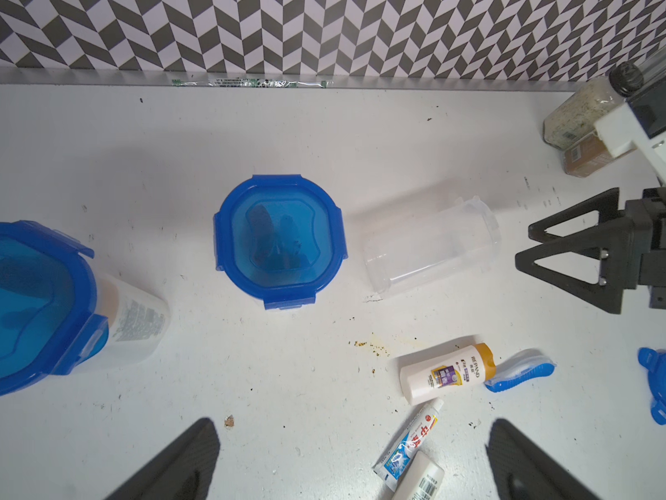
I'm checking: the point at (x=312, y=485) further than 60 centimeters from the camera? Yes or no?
no

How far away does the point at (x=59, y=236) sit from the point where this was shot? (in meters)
The camera is 0.169 meters from the point at (x=59, y=236).

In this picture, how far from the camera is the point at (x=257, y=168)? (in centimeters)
I'd estimate 36.7 centimeters.

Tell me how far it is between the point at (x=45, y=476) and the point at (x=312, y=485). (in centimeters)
It's about 24.0 centimeters.

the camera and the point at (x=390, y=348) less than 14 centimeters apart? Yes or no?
no

